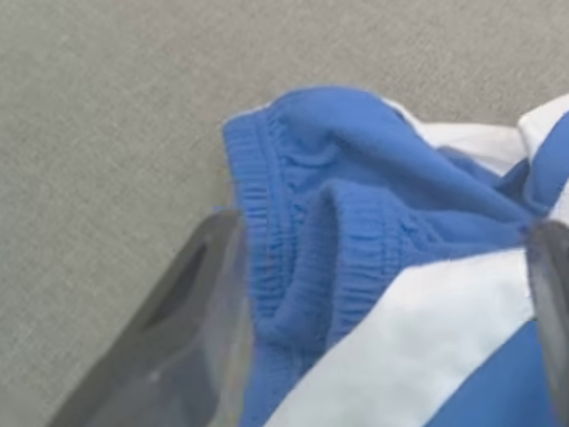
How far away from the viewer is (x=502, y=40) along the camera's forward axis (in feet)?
1.028

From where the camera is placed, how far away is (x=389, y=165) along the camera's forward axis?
231 millimetres

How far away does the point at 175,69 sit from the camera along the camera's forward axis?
1.049 ft

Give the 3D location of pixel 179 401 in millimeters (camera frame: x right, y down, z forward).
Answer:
(-12, 22, 85)

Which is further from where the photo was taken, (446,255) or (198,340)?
(446,255)

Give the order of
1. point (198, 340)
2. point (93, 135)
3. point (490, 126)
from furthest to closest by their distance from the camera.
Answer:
point (93, 135) → point (490, 126) → point (198, 340)

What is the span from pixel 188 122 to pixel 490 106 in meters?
0.126

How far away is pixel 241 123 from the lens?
0.257 m

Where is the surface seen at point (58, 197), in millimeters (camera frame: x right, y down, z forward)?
(-86, -7, 283)

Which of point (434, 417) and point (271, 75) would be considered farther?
point (271, 75)

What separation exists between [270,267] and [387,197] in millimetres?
44

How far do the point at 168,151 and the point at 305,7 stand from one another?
0.348 ft

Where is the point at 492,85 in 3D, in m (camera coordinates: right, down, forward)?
(0.090, -0.055, 0.295)

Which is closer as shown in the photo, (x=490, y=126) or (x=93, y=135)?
(x=490, y=126)

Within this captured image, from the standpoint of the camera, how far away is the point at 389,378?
16.1cm

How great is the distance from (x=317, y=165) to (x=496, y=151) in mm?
68

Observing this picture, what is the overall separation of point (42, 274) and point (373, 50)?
0.544 feet

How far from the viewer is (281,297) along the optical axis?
21.9 cm

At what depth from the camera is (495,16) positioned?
32.5 centimetres

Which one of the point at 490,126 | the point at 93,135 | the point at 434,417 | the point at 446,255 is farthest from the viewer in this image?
the point at 93,135

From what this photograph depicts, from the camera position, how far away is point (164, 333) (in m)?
0.088

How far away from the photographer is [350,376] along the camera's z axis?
162 mm

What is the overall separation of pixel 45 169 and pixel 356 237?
15.1 cm
